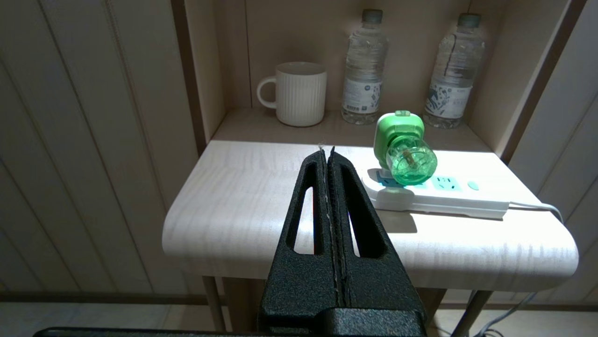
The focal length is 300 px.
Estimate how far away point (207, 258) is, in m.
0.347
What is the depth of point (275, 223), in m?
0.344
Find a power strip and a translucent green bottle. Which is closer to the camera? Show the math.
Power strip: pixel (447, 194), depth ≈ 34.6 cm
Translucent green bottle: pixel (405, 156), depth ≈ 30.2 cm
Depths: 30.2 < 34.6
Answer: translucent green bottle
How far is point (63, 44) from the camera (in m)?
0.603
